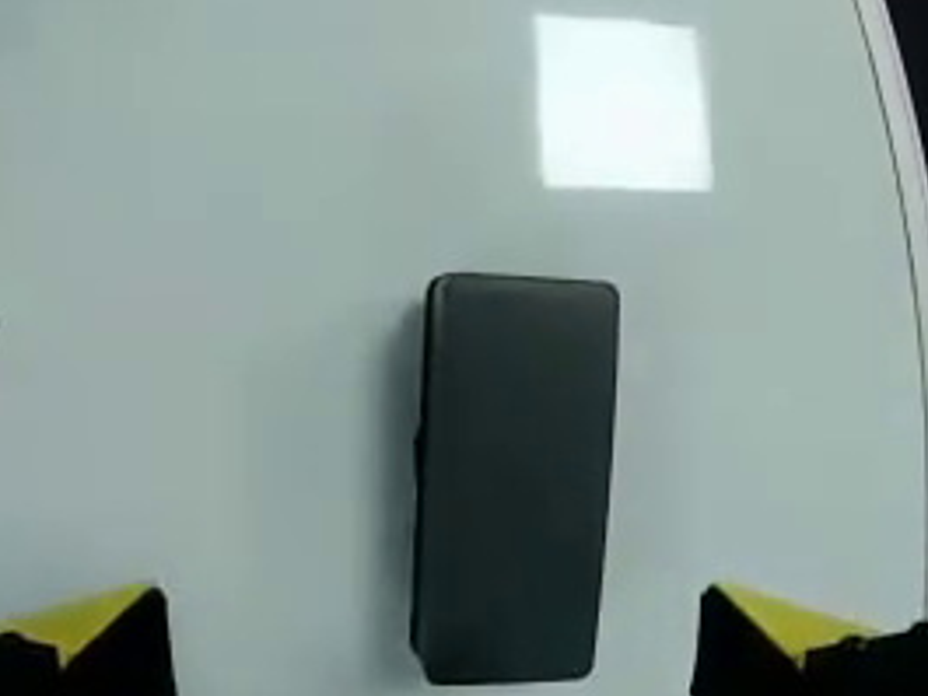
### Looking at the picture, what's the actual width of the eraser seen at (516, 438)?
About 47 mm

